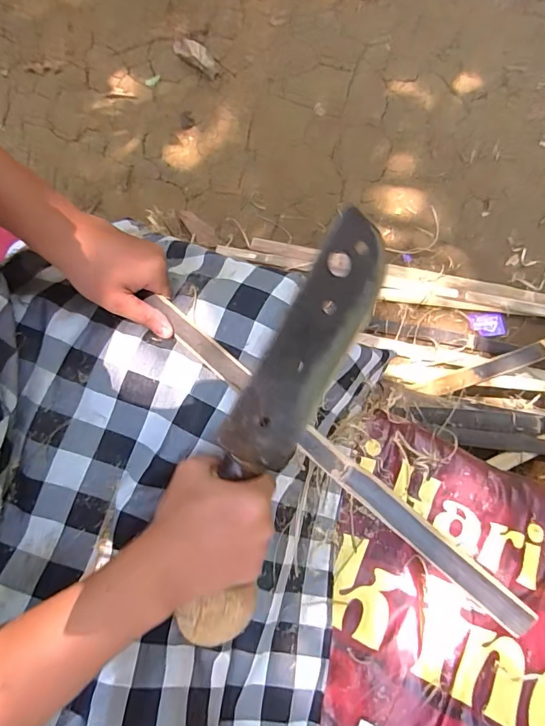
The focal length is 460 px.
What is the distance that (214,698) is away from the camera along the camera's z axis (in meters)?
0.403

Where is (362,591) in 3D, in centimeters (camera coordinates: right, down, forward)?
(10.3, 26.4, 52.6)

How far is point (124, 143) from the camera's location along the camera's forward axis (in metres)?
1.246

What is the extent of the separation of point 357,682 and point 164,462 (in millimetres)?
337

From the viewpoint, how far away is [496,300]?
1.104 m

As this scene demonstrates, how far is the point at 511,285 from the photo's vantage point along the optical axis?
1.144 metres

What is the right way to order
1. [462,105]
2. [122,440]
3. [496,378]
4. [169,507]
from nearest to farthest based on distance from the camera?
[169,507] → [122,440] → [496,378] → [462,105]

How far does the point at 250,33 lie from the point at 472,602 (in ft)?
5.177

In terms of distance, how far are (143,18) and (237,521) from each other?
1.644 metres

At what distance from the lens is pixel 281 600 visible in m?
0.482

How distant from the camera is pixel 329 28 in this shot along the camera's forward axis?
4.605 feet

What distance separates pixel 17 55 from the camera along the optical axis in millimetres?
1348

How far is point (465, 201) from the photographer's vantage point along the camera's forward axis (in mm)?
1213

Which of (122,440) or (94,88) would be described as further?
(94,88)

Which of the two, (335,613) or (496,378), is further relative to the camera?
(496,378)

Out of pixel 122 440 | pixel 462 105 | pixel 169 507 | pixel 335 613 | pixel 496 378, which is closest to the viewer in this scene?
pixel 169 507

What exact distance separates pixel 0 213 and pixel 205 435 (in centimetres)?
24.1

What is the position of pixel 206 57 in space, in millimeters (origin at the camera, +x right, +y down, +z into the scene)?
(-193, -895, 1339)

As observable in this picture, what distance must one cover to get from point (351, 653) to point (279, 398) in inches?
12.97

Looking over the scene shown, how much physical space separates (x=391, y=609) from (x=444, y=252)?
0.910m

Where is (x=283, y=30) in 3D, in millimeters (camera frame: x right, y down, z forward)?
(33, -1032, 1416)

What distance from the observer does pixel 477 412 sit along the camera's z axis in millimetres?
864

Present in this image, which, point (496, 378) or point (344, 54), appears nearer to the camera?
point (496, 378)
